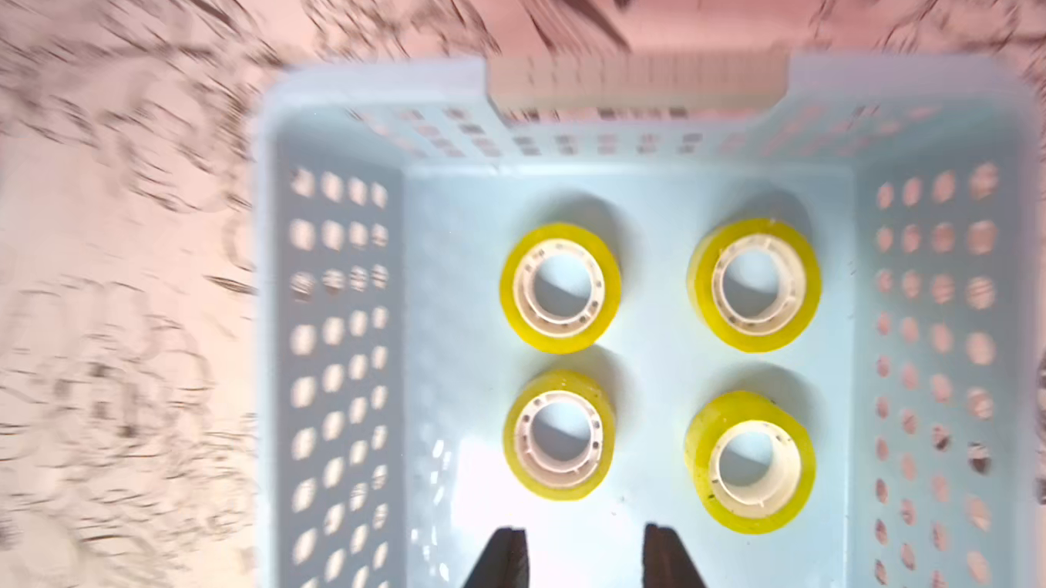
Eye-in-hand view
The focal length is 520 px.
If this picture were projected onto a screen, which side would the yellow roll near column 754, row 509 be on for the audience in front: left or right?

right

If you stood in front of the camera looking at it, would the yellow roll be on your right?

no

